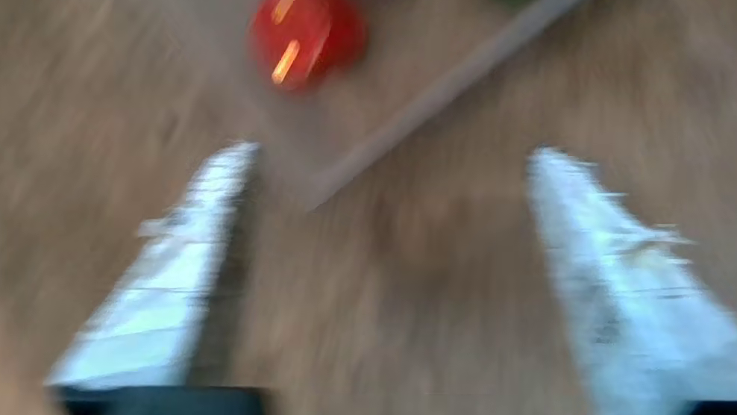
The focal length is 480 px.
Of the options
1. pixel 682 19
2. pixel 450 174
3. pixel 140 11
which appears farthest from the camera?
pixel 140 11

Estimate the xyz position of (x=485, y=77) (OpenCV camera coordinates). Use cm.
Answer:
(6.8, -7.5, 27.7)

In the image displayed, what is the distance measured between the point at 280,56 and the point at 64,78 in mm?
273

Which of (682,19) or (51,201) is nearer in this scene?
(682,19)

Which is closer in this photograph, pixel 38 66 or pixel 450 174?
pixel 450 174

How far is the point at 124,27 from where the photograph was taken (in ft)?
1.216

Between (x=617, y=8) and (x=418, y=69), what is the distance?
0.109 metres

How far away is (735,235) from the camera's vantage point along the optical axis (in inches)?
10.02

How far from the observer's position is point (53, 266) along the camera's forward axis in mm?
501

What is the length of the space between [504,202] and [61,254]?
44.9 centimetres

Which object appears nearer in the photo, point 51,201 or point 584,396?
point 584,396

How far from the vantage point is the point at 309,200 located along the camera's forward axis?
1.138 feet

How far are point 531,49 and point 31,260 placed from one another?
0.543 metres

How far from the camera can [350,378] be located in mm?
379

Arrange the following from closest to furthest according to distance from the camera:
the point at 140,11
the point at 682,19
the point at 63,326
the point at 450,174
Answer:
the point at 682,19
the point at 450,174
the point at 140,11
the point at 63,326

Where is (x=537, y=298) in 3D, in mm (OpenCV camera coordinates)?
(104, 57, 303)

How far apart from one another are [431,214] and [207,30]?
20.9 cm

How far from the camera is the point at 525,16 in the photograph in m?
0.257

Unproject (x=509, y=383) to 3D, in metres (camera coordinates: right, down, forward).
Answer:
(0.094, 0.117, 0.327)

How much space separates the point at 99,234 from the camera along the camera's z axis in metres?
0.455

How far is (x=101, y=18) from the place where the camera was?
37.9cm

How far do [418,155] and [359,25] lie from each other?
8.7cm

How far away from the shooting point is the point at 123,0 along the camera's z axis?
1.195 feet
